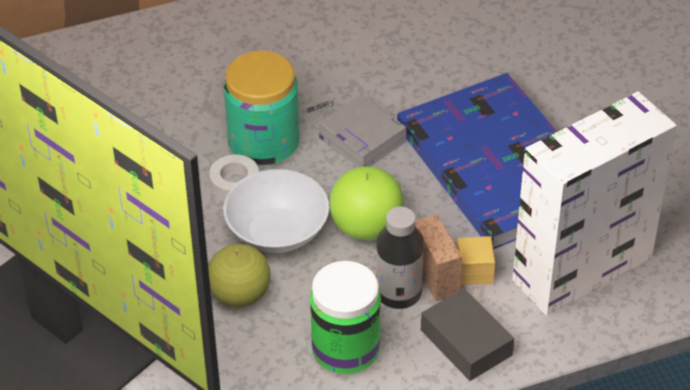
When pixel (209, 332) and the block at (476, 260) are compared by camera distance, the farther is the block at (476, 260).
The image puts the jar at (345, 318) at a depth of 1.75 m.
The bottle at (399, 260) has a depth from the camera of 1.82 m.
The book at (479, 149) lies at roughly 2.01 m from the camera.
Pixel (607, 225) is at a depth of 1.82 m.
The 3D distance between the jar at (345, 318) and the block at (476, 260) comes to 0.20 m.
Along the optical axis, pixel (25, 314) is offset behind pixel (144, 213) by 0.36 m.
